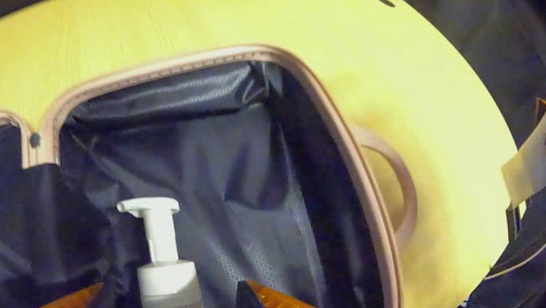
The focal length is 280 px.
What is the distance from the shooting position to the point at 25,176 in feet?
0.46

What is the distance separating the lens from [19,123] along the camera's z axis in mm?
151

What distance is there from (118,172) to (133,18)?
11.47 inches

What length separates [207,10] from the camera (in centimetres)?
37.0

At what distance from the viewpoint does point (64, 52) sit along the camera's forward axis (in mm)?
282

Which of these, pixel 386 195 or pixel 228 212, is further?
pixel 386 195

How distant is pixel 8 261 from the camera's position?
0.415 feet

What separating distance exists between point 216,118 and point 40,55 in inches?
11.94

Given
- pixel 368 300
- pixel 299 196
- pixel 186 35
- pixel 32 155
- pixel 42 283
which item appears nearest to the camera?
pixel 42 283

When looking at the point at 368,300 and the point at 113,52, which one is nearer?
the point at 368,300

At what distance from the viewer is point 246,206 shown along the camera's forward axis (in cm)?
24.3

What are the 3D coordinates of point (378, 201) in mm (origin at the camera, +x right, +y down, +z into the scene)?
(87, 40, 205)

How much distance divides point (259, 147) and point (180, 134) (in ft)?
0.25

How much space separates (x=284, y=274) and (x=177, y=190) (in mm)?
131

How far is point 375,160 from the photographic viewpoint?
32.2 centimetres

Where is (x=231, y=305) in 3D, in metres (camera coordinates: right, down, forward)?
(-0.026, 0.148, 0.205)

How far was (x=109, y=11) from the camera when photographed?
0.33m

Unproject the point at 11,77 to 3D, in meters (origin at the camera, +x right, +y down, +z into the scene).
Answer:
(-0.360, -0.141, 0.245)

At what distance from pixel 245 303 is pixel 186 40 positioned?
35.3cm

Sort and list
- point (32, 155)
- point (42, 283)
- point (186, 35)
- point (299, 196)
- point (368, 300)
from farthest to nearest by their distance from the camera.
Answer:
point (186, 35)
point (299, 196)
point (368, 300)
point (32, 155)
point (42, 283)

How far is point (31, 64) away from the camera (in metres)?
0.26

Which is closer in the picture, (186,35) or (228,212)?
(228,212)

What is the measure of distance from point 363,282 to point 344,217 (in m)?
0.07
